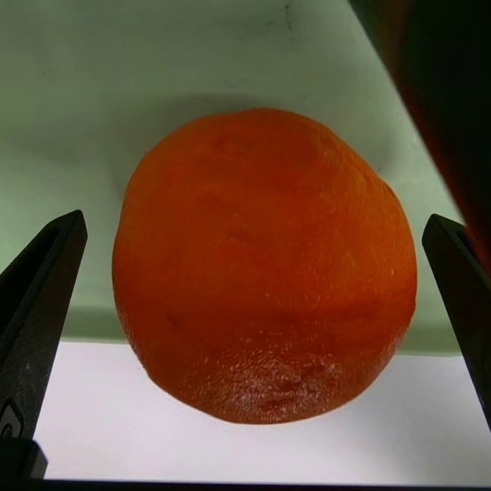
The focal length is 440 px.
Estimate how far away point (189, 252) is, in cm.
8.8
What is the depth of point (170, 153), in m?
0.094
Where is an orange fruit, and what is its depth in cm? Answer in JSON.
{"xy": [276, 335], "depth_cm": 8.2}
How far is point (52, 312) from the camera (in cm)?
9.6
